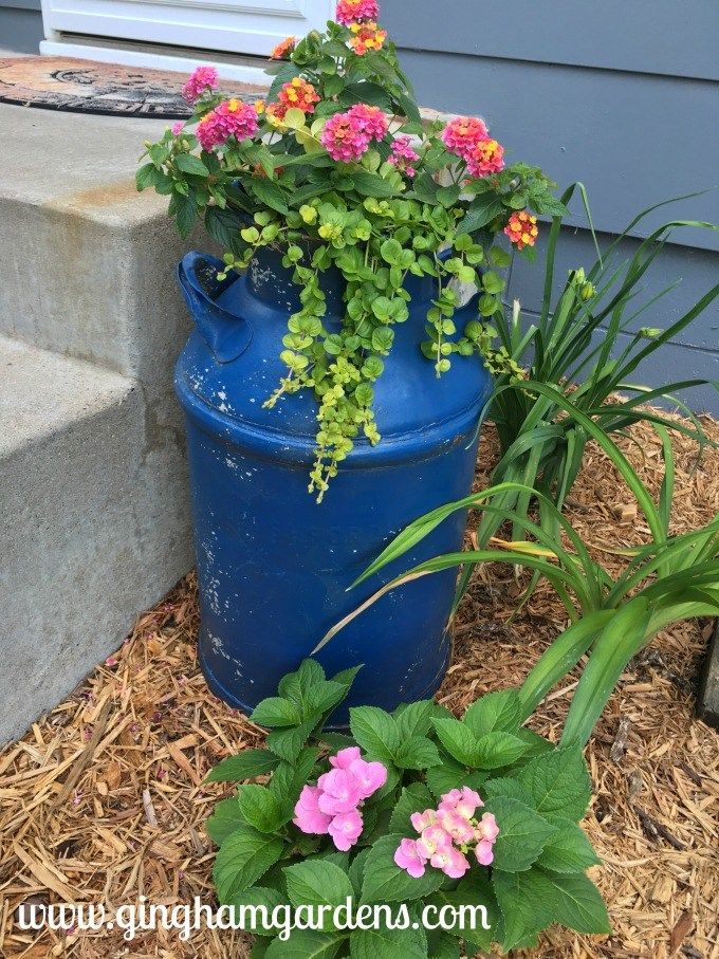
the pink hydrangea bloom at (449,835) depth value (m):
1.12
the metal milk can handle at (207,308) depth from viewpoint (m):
1.27
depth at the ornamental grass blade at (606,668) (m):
1.25
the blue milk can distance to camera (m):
1.30
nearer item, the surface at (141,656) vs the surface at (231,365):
surface at (231,365)
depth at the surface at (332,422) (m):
1.19
